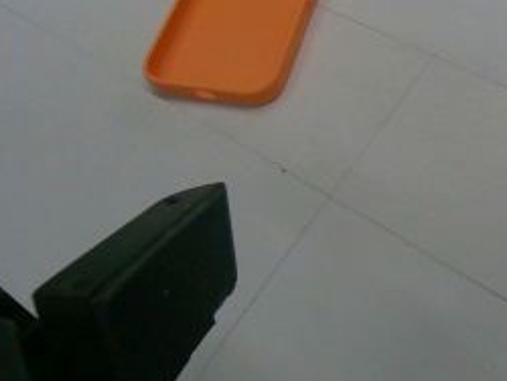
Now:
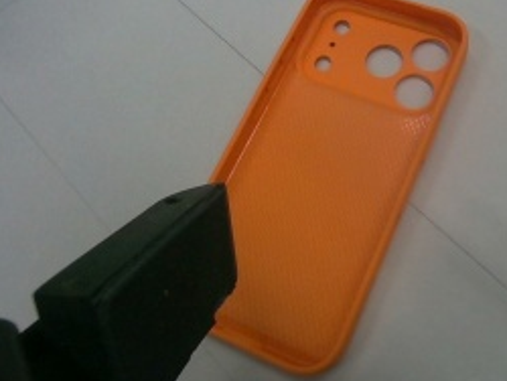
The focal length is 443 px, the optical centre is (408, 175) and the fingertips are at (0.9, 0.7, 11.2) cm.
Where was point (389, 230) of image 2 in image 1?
[303, 12]
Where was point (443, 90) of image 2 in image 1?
out of view
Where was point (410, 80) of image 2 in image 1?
out of view
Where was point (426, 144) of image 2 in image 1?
out of view
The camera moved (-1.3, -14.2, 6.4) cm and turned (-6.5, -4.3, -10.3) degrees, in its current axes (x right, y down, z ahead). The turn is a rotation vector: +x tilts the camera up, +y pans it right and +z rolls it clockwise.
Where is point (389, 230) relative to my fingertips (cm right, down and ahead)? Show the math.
In image 1: (303, 12)
Lens distortion: small
Without the rotation = (303, 12) rotated by (6.5, 4.3, 10.3) degrees = (369, -59)
Parallax in y = -59 - 230 = -289 px
Pixels from centre = -59 - 175 = -234 px
Depth = (focal length * move down - pixels from centre * move ahead) / parallax = (443 * (-14.2) - (-234) * 6.4) / (-289) = (-6290.6 - (-1497.6)) / (-289) = -4793 / (-289) = 16.6 cm
Right of the camera = (x - centre x) * depth / focal length = (389 - 408) * 16.6 / 443 = -0.7 cm
Down from the camera = (y - centre y) * depth / focal length = (230 - 175) * 16.6 / 443 = 2.1 cm
From the fingertips = (right, down, depth) - fingertips = (-0.7, 2.1, 16.6) - (0.9, 0.7, 11.2) = (-1.6, 1.4, 5.4) cm
Between the fingers? no
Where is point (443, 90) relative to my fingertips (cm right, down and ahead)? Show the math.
In image 1: out of view, so can't triangulate
Depth ~ 18.1 cm
Right of the camera = (x - centre x) * depth / focal length = (443 - 408) * 18.1 / 443 = 1.4 cm
Down from the camera = (y - centre y) * depth / focal length = (90 - 175) * 18.1 / 443 = -3.5 cm
From the fingertips = (right, down, depth) - fingertips = (1.4, -3.5, 18.1) - (0.9, 0.7, 11.2) = (0.5, -4.2, 6.9) cm
Between the fingers? no
